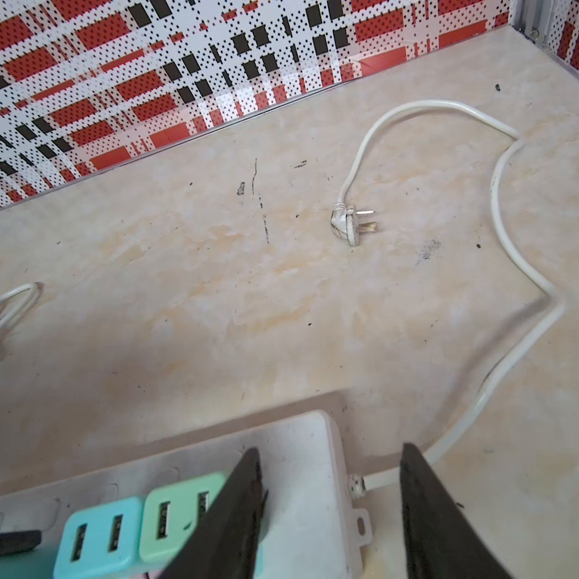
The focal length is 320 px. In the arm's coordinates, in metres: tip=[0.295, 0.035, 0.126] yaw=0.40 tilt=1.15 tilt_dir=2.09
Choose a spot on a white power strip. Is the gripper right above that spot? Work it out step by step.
White power strip: at (311, 541)
Where the gripper would land: (376, 513)
Offset right in the picture ≈ -0.029 m
Offset up in the picture ≈ -0.013 m
Picture right, in the arm's axes = (cos(yaw), sin(yaw)) = (cos(0.40), sin(0.40)) = (0.921, 0.389)
Picture up, in the arm's axes = (-sin(yaw), cos(yaw)) = (-0.389, 0.921)
Move = offset right × picture right + offset up × picture up = -0.029 × (0.921, 0.389) + (-0.013) × (-0.389, 0.921) = (-0.022, -0.023) m
Target = tip + move = (0.295, 0.035) + (-0.022, -0.023) = (0.273, 0.012) m
Distance to move = √((-0.022)² + (-0.023)²) = 0.032 m
Lined up (within 0.02 m)? 0.032 ≥ 0.02, so no
